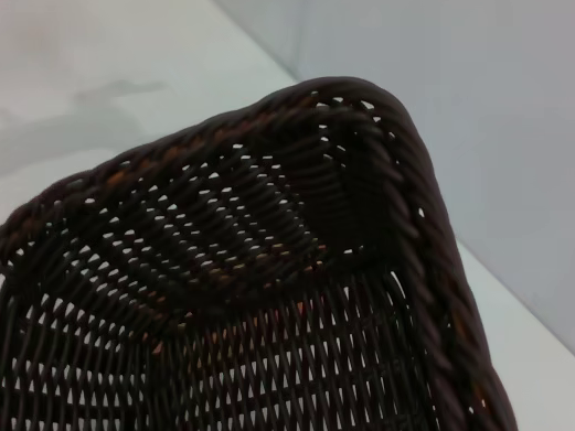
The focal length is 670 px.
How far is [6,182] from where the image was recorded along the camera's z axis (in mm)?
487

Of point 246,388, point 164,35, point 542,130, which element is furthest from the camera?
point 164,35

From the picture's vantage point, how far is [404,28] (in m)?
0.520

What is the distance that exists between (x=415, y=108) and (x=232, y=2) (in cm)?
28.9

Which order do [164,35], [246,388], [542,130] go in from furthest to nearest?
1. [164,35]
2. [542,130]
3. [246,388]

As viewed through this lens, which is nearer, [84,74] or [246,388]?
[246,388]

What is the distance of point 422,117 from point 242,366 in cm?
28.2

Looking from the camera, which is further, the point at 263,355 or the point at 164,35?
the point at 164,35

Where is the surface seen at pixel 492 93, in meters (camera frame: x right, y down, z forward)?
(0.143, -0.085, 0.463)

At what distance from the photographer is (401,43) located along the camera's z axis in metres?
0.527

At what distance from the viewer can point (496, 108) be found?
0.464 m

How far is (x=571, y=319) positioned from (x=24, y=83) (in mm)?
470

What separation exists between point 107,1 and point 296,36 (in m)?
0.204

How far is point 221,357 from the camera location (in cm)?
34.5

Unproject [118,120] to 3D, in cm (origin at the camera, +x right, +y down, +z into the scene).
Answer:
(-13.9, -7.9, 56.4)

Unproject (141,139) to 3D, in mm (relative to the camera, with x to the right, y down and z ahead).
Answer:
(-118, -62, 552)

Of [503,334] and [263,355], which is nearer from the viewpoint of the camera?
[263,355]

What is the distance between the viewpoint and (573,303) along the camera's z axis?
1.509 feet

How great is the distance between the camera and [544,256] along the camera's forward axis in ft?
1.535

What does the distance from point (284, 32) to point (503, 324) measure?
0.356m

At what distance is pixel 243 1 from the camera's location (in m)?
0.710

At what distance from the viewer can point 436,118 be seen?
1.701 ft

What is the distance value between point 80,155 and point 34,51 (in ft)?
0.487
